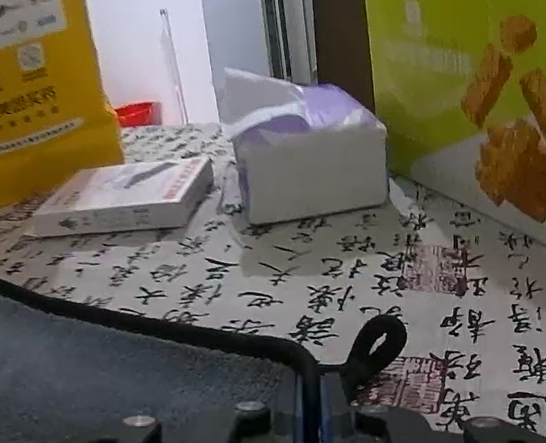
Operator: Measure the straight-line distance from the surface at (227, 86) to the surface at (185, 86).
Options: 528.1 centimeters | 266.7 centimeters | 134.7 centimeters | 68.0 centimeters
Robot: 266.7 centimeters
Operator: Check whether the distance from the camera to the surface at (513, 123) exceeds 13 centimeters.
Options: Yes | No
Robot: Yes
Operator: How far back from the lens is the surface at (426, 260)?
Options: 15.4 centimeters | 29.3 centimeters
Robot: 29.3 centimeters
Operator: Checking: how far is the surface at (517, 3) from my camera right now?
Options: 9.7 centimeters | 38.7 centimeters | 24.4 centimeters | 15.4 centimeters
Robot: 24.4 centimeters
Operator: Estimate the camera's range to the surface at (227, 86).
Options: 37.4 centimeters | 56.1 centimeters | 83.9 centimeters
Robot: 37.4 centimeters
